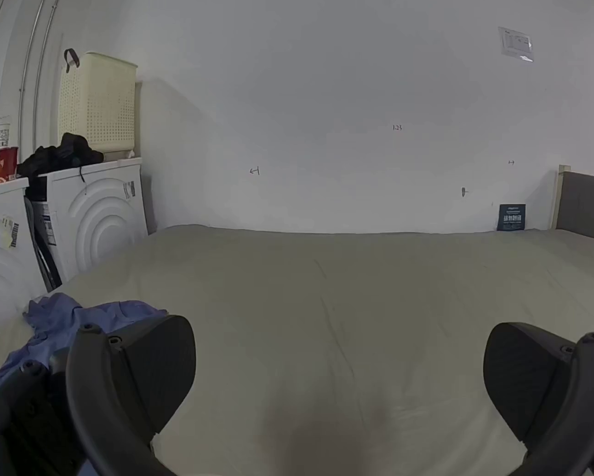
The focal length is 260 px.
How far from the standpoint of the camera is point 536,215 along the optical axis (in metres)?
0.964

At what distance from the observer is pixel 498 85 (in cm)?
81.0

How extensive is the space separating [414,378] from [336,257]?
0.529 meters

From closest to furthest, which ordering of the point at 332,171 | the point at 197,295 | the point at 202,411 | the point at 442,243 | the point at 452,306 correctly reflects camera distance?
1. the point at 202,411
2. the point at 452,306
3. the point at 197,295
4. the point at 442,243
5. the point at 332,171

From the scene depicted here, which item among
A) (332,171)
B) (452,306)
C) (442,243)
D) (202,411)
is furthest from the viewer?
(332,171)

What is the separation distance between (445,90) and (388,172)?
46.6 centimetres

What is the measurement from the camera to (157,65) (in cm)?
108.4

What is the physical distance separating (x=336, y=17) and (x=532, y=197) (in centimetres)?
132.9

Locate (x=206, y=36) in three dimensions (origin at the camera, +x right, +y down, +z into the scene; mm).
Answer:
(-503, -967, 995)

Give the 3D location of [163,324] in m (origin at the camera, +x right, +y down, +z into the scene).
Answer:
(-0.046, 0.030, 0.081)

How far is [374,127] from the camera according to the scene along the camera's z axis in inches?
39.68

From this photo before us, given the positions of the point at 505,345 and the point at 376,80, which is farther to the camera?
the point at 376,80

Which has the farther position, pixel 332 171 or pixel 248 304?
pixel 332 171

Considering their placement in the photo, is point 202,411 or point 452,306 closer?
point 202,411

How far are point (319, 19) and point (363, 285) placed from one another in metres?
1.125

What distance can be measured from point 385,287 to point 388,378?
1.001 feet

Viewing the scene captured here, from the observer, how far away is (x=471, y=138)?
36.64 inches

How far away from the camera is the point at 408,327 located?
1.597ft

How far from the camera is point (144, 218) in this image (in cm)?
120.8

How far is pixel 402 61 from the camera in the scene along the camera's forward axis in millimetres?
883

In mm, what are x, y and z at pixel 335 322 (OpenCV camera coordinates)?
(76, 181, 534)

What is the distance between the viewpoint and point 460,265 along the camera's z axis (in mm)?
718

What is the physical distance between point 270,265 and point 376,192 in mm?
587
